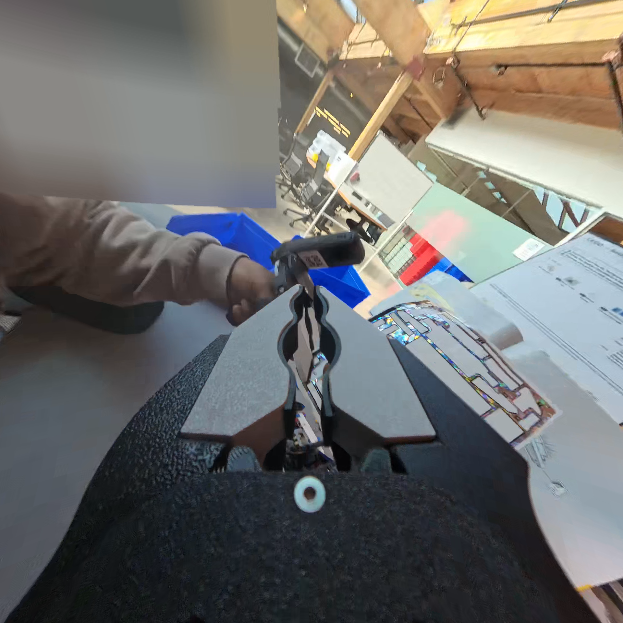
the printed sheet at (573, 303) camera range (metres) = 0.44
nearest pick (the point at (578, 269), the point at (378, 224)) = point at (578, 269)
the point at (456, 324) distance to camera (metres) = 0.46
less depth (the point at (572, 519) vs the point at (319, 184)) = point at (572, 519)
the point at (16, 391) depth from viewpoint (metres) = 0.28
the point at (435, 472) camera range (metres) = 0.06
